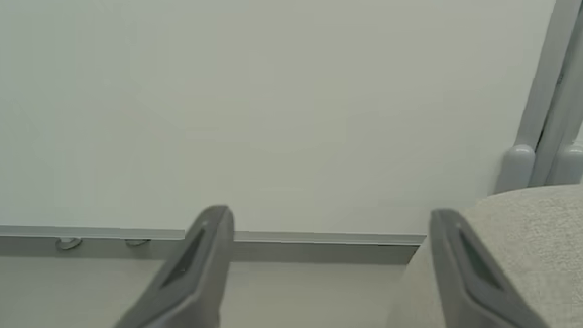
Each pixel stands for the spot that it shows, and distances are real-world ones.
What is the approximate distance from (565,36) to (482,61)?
0.09m

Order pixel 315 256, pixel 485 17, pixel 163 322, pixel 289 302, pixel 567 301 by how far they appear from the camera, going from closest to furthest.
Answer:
pixel 163 322 → pixel 567 301 → pixel 485 17 → pixel 289 302 → pixel 315 256

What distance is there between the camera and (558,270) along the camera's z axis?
28.5 cm

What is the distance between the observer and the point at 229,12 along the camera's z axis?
1.799 ft

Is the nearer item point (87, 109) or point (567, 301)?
point (567, 301)

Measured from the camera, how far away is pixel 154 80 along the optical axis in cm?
59.4

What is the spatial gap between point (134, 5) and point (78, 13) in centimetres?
6.5

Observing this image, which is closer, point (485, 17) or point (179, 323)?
point (179, 323)

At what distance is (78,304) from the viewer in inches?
27.62

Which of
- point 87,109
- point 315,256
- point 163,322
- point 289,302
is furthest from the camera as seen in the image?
point 315,256

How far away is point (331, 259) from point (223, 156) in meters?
0.25

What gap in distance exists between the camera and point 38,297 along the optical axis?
0.71 metres

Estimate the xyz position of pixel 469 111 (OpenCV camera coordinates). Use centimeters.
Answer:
(21.9, -6.4, 59.7)

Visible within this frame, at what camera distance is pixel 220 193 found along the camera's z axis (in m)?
0.68

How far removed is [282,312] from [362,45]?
373mm

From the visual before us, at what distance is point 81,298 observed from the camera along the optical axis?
0.71 metres

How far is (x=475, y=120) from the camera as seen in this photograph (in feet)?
1.98

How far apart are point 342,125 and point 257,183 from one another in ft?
0.46

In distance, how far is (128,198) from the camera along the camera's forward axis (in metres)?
0.69

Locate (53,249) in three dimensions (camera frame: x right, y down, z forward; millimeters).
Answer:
(-377, 138, 796)

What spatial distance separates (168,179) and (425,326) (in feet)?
1.43

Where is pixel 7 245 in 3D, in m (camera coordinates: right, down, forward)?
(-0.456, 0.133, 0.803)

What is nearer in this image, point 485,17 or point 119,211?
point 485,17
